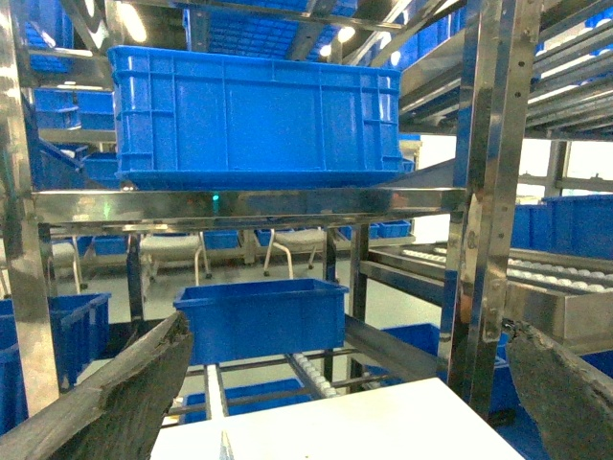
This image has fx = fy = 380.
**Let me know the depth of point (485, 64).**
About 59.9 centimeters.

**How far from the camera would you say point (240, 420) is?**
58.3 centimeters from the camera.

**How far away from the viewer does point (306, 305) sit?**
Close to 105.8 centimeters.

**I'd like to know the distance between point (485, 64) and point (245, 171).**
Roughly 40.9 centimeters.

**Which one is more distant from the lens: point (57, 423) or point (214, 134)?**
I'd go with point (214, 134).

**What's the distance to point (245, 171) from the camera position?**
It's roughly 51.9 centimeters from the lens.

